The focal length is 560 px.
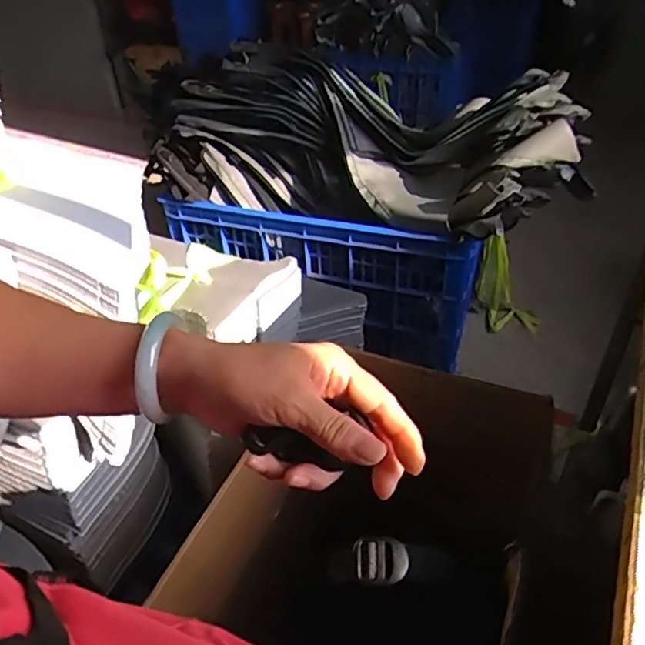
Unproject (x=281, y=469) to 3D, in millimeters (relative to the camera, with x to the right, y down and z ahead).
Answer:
(-23, 83, 319)

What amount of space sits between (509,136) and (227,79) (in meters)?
0.766

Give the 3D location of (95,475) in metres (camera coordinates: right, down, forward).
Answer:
(-0.323, 0.217, 0.800)

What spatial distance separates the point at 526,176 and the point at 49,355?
1.161 m

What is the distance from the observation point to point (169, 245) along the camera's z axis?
101.5cm

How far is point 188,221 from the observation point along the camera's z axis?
146.4 cm

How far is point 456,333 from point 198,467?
2.417 feet

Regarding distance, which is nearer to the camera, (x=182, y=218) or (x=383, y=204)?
(x=383, y=204)

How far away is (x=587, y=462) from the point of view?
1.062 m

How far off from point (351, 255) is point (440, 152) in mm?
322

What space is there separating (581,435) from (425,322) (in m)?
0.452

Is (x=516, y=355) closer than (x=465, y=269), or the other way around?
(x=465, y=269)

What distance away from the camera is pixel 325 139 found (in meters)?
1.426

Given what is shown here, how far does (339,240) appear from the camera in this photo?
1344 mm

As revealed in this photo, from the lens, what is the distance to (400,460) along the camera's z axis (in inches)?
12.35

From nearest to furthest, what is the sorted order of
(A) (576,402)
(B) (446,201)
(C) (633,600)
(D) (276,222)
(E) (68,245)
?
1. (C) (633,600)
2. (E) (68,245)
3. (B) (446,201)
4. (D) (276,222)
5. (A) (576,402)

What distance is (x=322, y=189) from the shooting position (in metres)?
1.436

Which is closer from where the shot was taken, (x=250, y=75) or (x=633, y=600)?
(x=633, y=600)

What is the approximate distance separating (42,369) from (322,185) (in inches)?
45.63

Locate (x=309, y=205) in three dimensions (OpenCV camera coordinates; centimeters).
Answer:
(-3.4, -29.6, 142.8)

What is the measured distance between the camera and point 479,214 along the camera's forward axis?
117.6cm

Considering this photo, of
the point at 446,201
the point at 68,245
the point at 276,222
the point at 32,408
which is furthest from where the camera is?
the point at 276,222

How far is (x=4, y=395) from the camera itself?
0.355m
